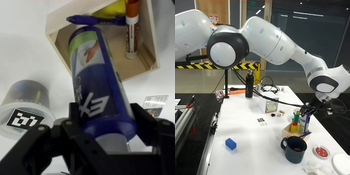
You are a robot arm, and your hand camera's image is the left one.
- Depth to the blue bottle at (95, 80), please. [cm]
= 16.2
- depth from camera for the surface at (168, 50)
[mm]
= 341
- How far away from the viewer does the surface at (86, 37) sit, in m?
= 0.205
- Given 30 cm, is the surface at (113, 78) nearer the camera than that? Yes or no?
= yes
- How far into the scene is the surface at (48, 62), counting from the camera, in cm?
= 32.6
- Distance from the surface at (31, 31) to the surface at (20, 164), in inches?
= 9.6
